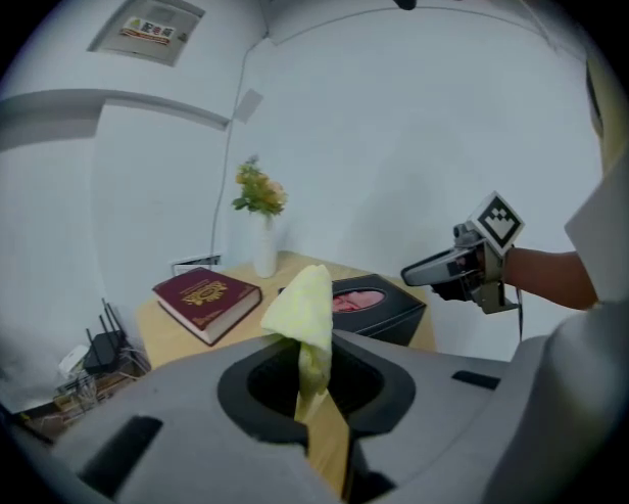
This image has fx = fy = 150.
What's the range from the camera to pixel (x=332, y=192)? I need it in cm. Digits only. 58.3
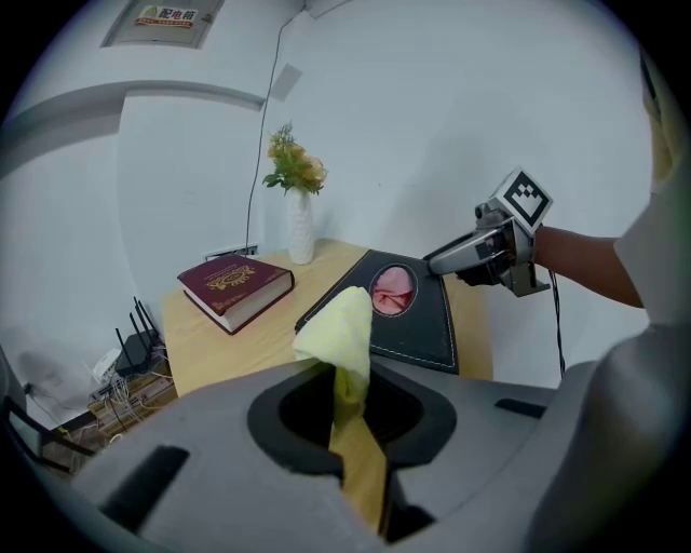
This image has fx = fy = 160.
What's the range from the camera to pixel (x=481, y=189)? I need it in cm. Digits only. 34.0
